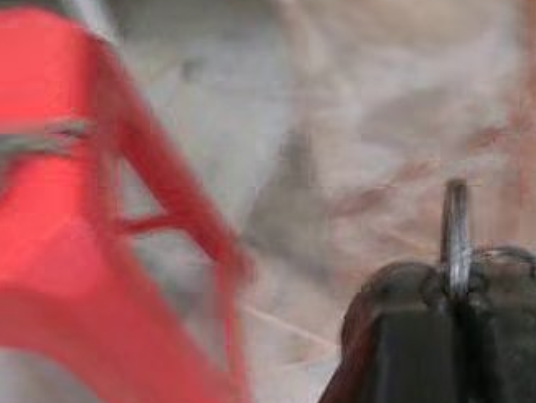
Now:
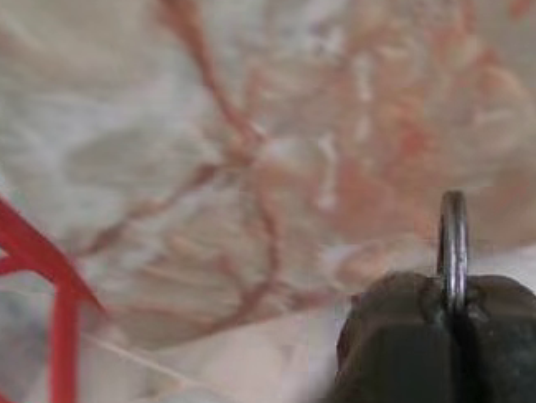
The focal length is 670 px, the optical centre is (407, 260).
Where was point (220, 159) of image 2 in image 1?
[503, 123]
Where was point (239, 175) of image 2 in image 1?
[514, 141]
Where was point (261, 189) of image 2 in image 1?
[527, 155]
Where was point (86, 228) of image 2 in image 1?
[354, 189]
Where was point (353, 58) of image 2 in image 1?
out of view
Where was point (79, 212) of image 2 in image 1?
[356, 172]
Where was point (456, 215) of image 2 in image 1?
moved
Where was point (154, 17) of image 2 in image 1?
out of view
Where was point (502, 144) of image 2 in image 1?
out of view
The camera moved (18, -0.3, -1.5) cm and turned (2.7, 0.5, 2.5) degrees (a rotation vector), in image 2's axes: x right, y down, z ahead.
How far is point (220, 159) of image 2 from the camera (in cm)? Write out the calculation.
In image 1: (503, 123)
Lens distortion: small
Corrected for the turn = (503, 123) rotated by (-2.7, -0.5, -2.5) degrees = (491, 152)
Shift in x = 491 - 220 = 271 px
Pixels from centre = 491 - 407 = 84 px
Depth = (focal length · move right - pixels from centre · move ahead) / shift = (670 · 18 - 84 · (-1.5)) / 271 = (12060 - (-126)) / 271 = 12186 / 271 = 45.0 cm
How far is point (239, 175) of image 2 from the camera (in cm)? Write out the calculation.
In image 1: (514, 141)
Lens distortion: small
Corrected for the turn = (514, 141) rotated by (-2.7, -0.5, -2.5) degrees = (503, 169)
Shift in x = 503 - 239 = 264 px
Pixels from centre = 503 - 407 = 96 px
Depth = (focal length · move right - pixels from centre · move ahead) / shift = (670 · 18 - 96 · (-1.5)) / 264 = (12060 - (-144)) / 264 = 12204 / 264 = 46.2 cm
